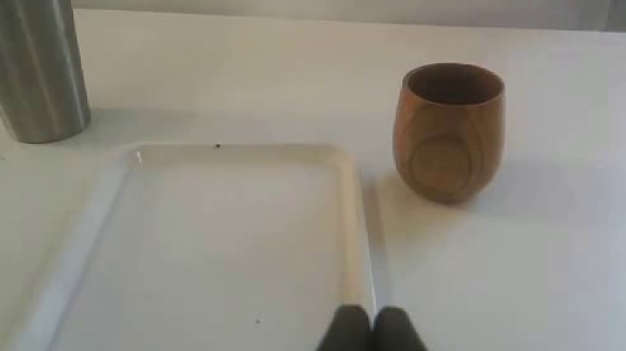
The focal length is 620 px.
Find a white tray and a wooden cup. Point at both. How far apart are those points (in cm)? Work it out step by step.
White tray: at (204, 269), depth ~ 38.7 cm
Wooden cup: at (448, 129), depth ~ 41.1 cm
Offset across the image ~ 17.9 cm
Depth offset = 41.1 - 38.7 = 2.4 cm
Distance = sqrt(offset across the image**2 + depth offset**2) = sqrt(17.9**2 + 2.4**2) = 18.1 cm
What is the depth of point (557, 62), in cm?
66.7
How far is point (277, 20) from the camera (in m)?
0.77
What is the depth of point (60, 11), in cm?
46.8
